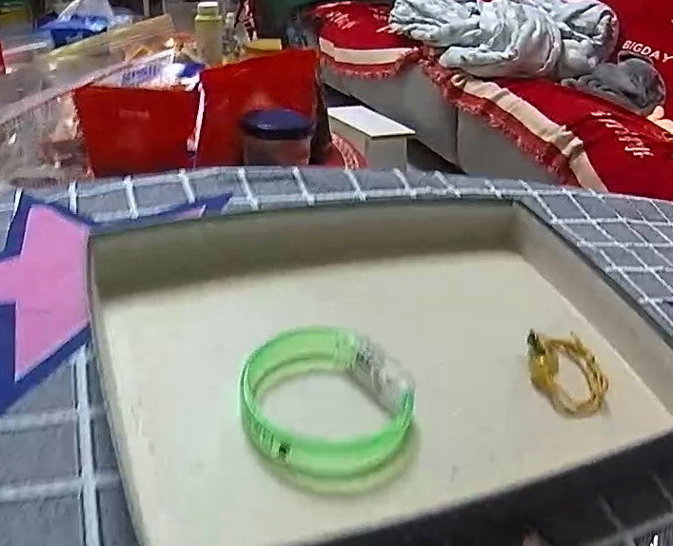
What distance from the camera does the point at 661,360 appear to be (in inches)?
11.63

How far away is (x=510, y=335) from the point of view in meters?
0.32

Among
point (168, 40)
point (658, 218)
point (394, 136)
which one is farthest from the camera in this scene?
point (394, 136)

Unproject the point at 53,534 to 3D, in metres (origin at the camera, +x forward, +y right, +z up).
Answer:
(0.179, -0.101, -0.093)

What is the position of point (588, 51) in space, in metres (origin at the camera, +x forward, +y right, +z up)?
(1.556, 0.766, 0.688)

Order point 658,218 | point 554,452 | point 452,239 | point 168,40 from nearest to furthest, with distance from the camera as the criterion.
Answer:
point 554,452 → point 452,239 → point 658,218 → point 168,40

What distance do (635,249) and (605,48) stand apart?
1.52 m

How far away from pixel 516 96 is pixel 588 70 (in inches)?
12.61

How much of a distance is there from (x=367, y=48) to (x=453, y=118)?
531 mm

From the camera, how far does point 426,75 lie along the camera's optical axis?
1710 millimetres

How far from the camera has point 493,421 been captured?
0.26m

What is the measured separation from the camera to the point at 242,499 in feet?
0.67

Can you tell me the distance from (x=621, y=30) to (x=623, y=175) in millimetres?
882

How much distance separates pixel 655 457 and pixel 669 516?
0.03 meters

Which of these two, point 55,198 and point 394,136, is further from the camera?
point 394,136

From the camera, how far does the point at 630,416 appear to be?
11.07 inches

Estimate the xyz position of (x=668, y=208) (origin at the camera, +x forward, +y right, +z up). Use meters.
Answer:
(0.577, 0.369, 0.093)

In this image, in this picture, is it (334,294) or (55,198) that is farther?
(55,198)

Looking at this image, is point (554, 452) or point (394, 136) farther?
point (394, 136)

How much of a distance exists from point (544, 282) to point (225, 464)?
0.845ft

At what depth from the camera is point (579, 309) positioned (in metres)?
0.36

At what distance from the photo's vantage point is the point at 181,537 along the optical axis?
18.7 cm

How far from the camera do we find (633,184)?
3.622 feet
